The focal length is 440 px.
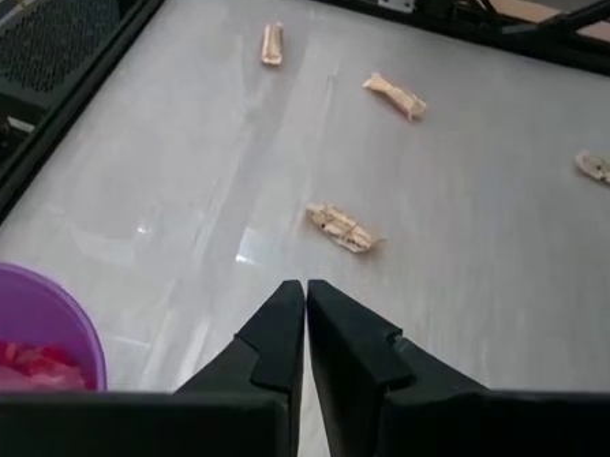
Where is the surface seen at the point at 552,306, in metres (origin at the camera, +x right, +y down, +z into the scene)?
(0.222, 0.070, 0.418)

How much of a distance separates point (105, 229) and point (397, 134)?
0.328 metres

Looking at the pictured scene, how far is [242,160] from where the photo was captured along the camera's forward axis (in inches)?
17.46

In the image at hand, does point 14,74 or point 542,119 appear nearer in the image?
point 542,119

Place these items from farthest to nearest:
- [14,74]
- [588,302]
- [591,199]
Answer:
[14,74] > [591,199] > [588,302]

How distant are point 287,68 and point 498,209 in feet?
0.952

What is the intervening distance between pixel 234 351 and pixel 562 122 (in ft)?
2.083

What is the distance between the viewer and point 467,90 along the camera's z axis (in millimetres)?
585

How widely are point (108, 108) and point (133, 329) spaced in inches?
9.75

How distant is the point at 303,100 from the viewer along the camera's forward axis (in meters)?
0.514

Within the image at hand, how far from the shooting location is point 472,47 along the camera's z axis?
65.0 cm

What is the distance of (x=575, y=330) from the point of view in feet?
1.337

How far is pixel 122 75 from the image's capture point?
0.478 m

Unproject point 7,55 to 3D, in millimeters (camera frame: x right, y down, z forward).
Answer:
(-606, -354, 846)

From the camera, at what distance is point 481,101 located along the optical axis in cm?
57.9

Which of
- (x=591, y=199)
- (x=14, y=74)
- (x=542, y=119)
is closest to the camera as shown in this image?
(x=591, y=199)

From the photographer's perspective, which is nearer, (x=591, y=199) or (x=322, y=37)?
(x=591, y=199)

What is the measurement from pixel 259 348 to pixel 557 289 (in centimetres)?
43.3

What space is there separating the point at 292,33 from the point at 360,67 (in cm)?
10.3

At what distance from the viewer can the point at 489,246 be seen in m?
0.444

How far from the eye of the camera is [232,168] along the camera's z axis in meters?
0.435

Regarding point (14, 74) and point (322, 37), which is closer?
point (322, 37)

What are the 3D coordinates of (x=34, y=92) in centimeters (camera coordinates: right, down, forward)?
(-51.9, -26.3, 80.3)
